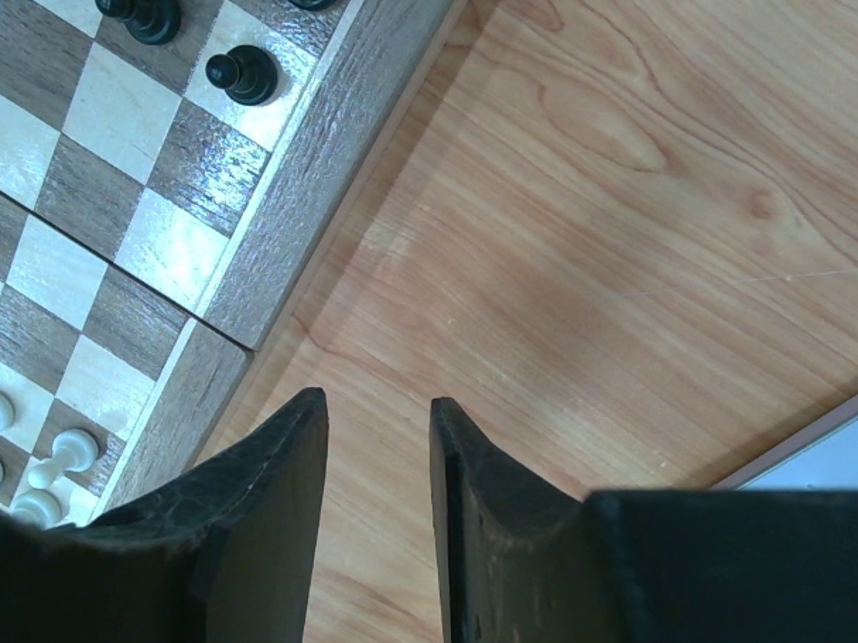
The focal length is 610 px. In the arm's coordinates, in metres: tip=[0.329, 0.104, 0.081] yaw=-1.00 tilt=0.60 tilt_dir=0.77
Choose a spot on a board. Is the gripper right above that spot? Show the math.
Board: at (274, 236)
Where the gripper would land: (410, 328)
Gap right in the image ~ -0.038 m
Gap up in the image ~ 0.035 m
Image right, in the arm's axes = (cos(yaw), sin(yaw)) = (cos(-1.00), sin(-1.00)) = (0.540, -0.841)
Image up, in the arm's axes = (-sin(yaw), cos(yaw)) = (0.841, 0.540)
Move = gap right * image right + gap up * image up = -0.038 * (0.540, -0.841) + 0.035 * (0.841, 0.540) = (0.009, 0.051) m
New position = tip + move = (0.329, 0.104) + (0.009, 0.051) = (0.338, 0.155) m
Length of the move = sqrt(0.009**2 + 0.051**2) = 0.052 m
Lined up (within 0.02 m)? 0.052 >= 0.02, so no
